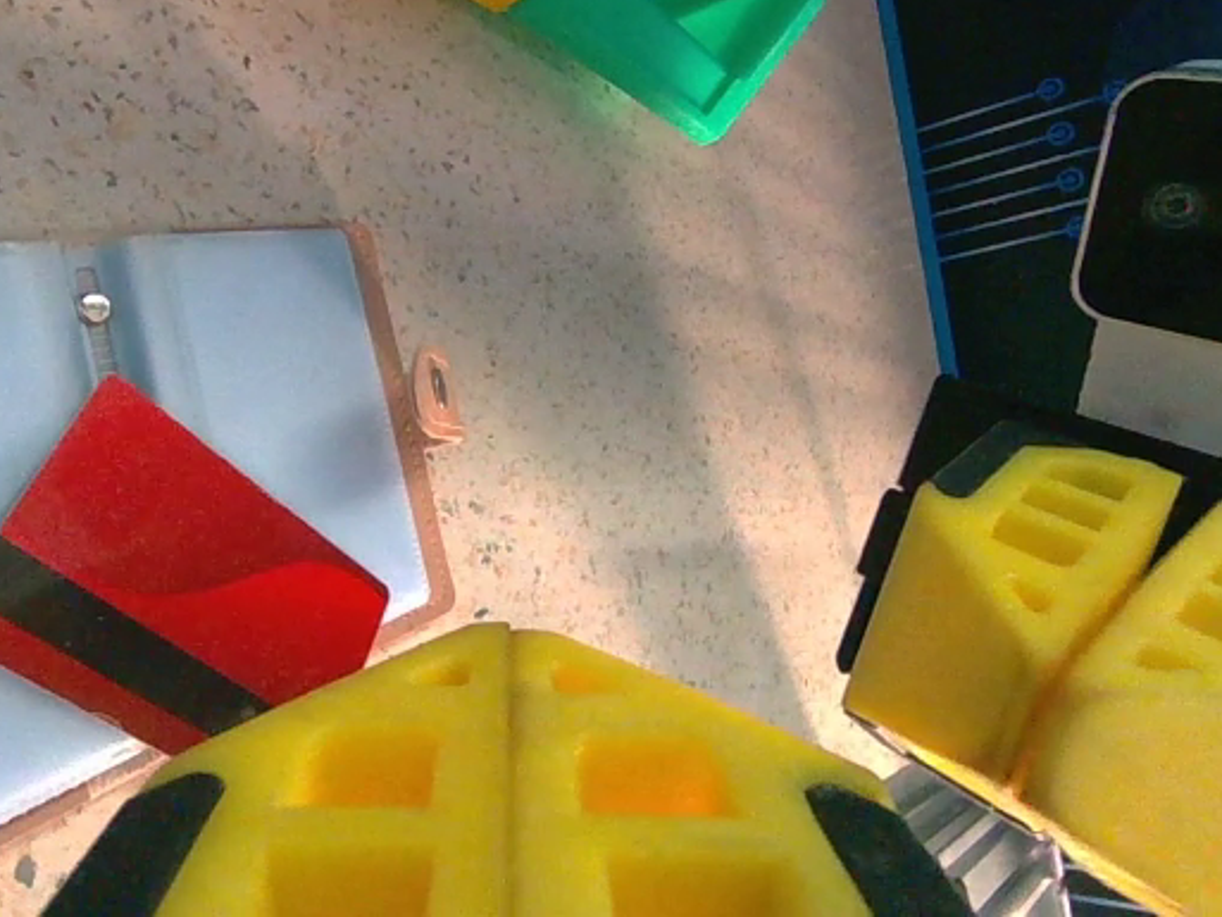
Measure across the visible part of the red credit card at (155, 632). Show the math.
True size ≈ 5.2 cm
Edges: (99, 714), (257, 486)
Size in the image = √((257 - 99)² + (714 - 486)²) = 277 px
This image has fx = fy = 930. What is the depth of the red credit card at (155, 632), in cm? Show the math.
Distance from the camera = focal length × true size / size in the image = 930 × 5.2 / 277 = 17.5 cm
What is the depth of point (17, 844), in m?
0.157
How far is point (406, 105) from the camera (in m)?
0.273
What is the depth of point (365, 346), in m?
0.231
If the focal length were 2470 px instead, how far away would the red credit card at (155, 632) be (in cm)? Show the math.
Distance from the camera = focal length × true size / size in the image = 2470 × 5.2 / 277 = 46.4 cm
